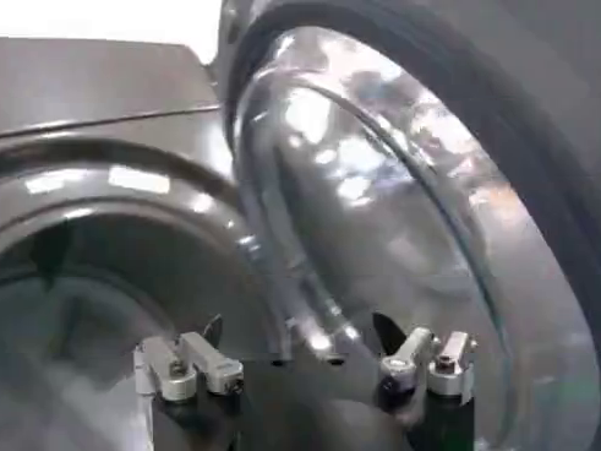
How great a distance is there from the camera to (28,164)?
0.441 metres

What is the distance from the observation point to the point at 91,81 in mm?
544

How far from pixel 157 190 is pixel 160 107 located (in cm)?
14.8

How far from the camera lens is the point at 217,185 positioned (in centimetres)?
60.3

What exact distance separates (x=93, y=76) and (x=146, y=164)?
0.485 feet

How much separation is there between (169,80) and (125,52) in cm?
7.5

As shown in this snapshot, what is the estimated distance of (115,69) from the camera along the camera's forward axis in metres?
0.581

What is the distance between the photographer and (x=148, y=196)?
533 millimetres

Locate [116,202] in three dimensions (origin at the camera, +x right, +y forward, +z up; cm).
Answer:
(-23.4, 50.2, 2.9)

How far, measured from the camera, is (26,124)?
0.460 metres

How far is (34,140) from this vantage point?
0.457 m

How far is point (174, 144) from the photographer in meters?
0.592

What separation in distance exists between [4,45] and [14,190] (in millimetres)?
208

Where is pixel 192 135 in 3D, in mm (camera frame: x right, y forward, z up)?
(-170, 624, 141)

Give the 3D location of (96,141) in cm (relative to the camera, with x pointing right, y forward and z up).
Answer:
(-26.5, 50.7, 10.8)

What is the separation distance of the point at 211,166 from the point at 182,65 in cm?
20.5

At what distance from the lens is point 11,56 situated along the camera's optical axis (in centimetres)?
48.5
